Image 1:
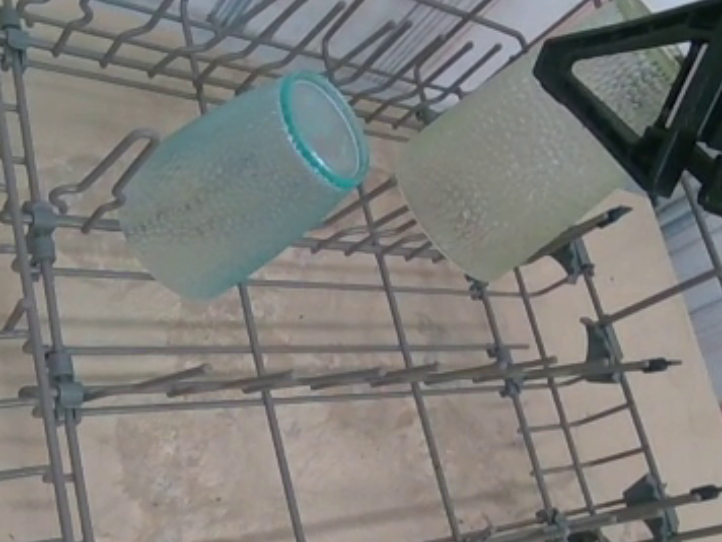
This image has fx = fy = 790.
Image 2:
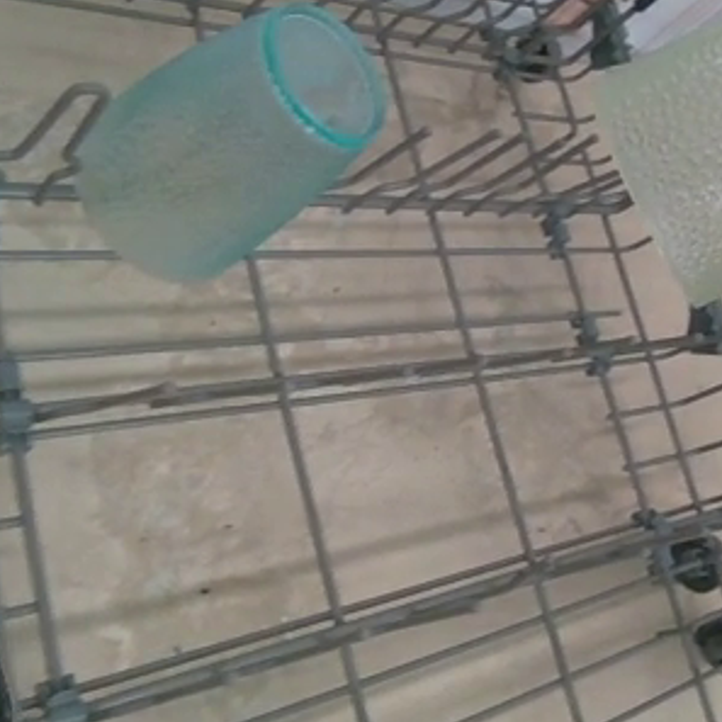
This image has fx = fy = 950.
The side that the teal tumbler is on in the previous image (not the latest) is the left.
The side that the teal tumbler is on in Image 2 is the left.
